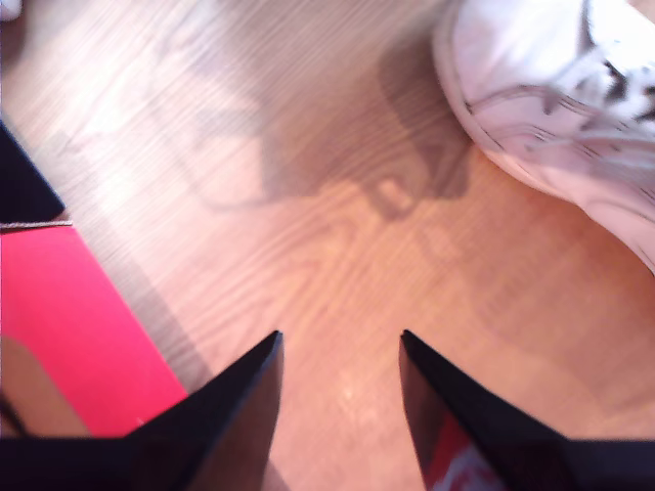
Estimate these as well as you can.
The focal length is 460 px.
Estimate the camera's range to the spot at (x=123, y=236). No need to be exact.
Approximately 28cm
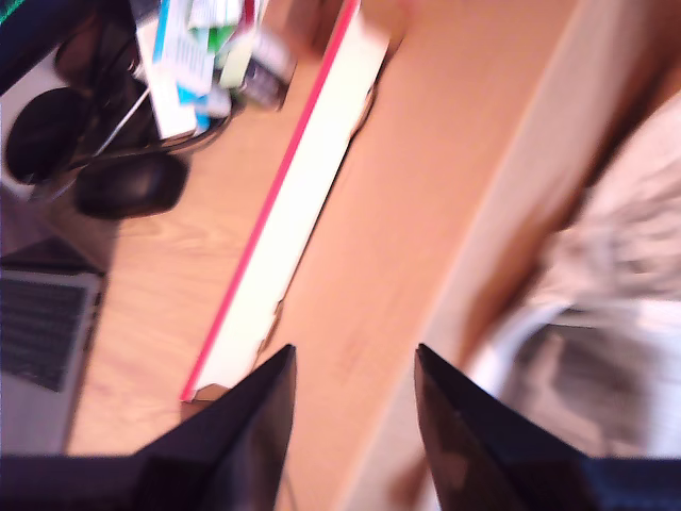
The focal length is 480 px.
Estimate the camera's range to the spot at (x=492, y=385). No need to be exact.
Approximately 26cm
